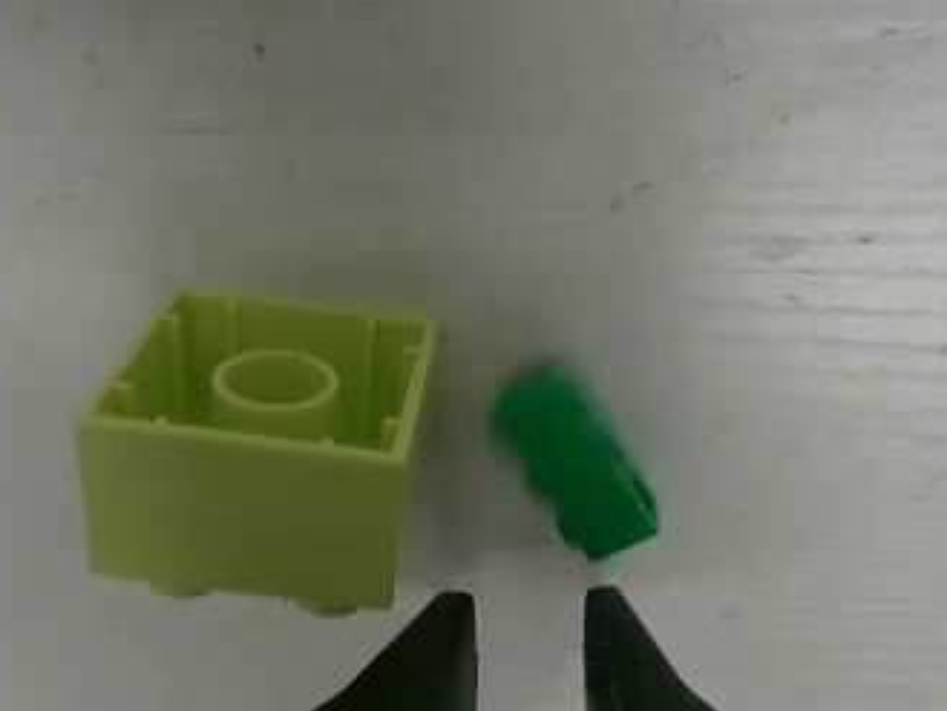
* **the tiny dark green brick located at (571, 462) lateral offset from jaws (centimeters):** 0.5 to the right
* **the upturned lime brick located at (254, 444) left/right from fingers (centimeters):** 2.5 to the left
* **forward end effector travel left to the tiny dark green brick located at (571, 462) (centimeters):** 1.1
